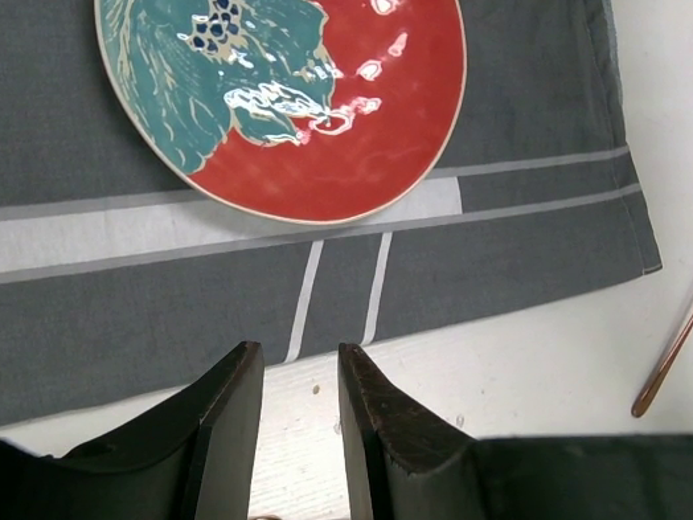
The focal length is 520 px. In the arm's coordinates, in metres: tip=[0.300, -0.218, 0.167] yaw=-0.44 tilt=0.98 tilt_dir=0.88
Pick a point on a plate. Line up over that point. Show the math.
Plate: at (300, 93)
Where the gripper would land: (216, 337)
Gap right in the picture ≈ 0.048 m
Gap up in the picture ≈ 0.142 m
Picture right, in the arm's axes = (cos(yaw), sin(yaw)) = (cos(-0.44), sin(-0.44)) = (0.905, -0.426)
Picture up, in the arm's axes = (-sin(yaw), cos(yaw)) = (0.426, 0.905)
Move = gap right * picture right + gap up * picture up = 0.048 * (0.905, -0.426) + 0.142 * (0.426, 0.905) = (0.104, 0.108) m
Goal = tip + move = (0.300, -0.218) + (0.104, 0.108) = (0.404, -0.110) m
Distance to move = sqrt(0.104^2 + 0.108^2) = 0.150 m
Lined up before moving (within 0.02 m)? 0.150 >= 0.02, so no
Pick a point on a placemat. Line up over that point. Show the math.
Placemat: at (65, 278)
Where the gripper would land: (216, 337)
Gap right in the picture ≈ -0.077 m
Gap up in the picture ≈ 0.032 m
Picture right, in the arm's axes = (cos(yaw), sin(yaw)) = (cos(-0.44), sin(-0.44)) = (0.905, -0.426)
Picture up, in the arm's axes = (-sin(yaw), cos(yaw)) = (0.426, 0.905)
Move = gap right * picture right + gap up * picture up = -0.077 * (0.905, -0.426) + 0.032 * (0.426, 0.905) = (-0.056, 0.062) m
Goal = tip + move = (0.300, -0.218) + (-0.056, 0.062) = (0.244, -0.156) m
Distance to move = sqrt((-0.056)^2 + 0.062^2) = 0.084 m
Lined up before moving (within 0.02 m)? 0.084 >= 0.02, so no
